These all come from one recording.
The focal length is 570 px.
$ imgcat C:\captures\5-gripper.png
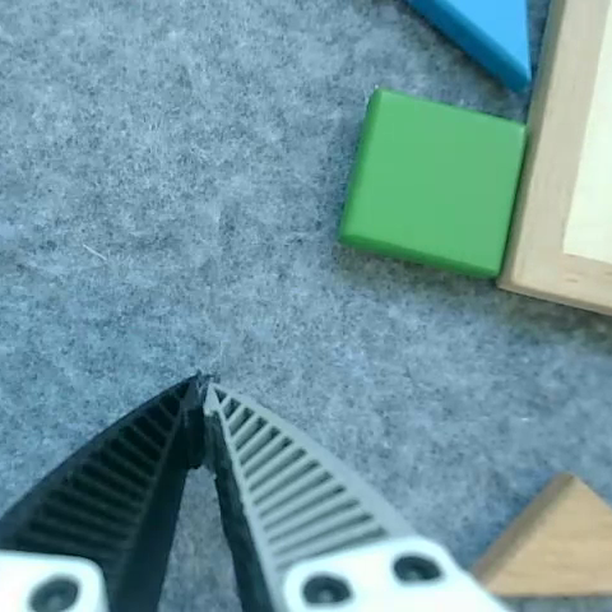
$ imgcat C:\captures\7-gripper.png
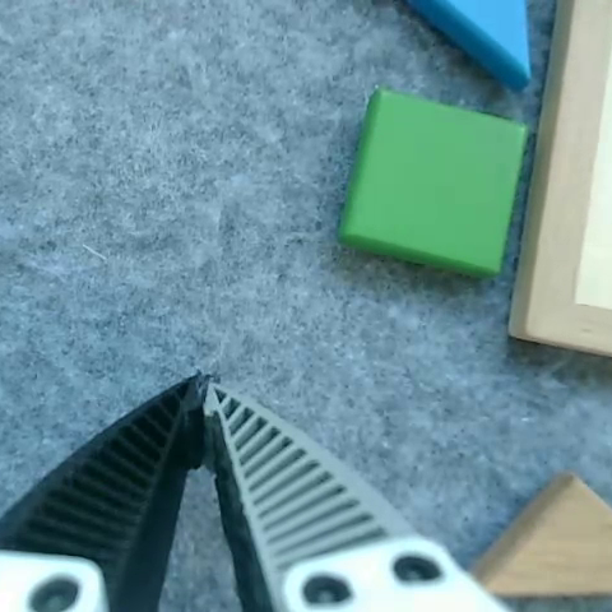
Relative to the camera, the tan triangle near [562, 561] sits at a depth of 5 inches.
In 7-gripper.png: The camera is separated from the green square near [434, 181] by 5 inches.
